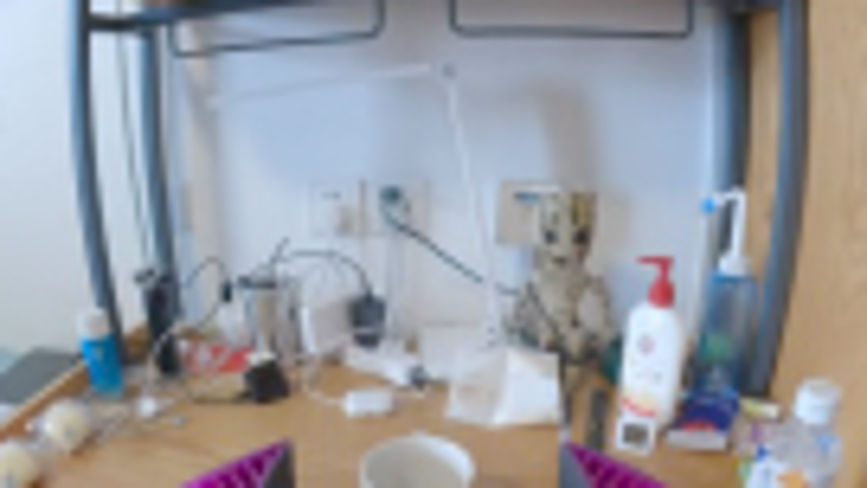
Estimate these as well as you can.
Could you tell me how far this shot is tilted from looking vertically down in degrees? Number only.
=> 74
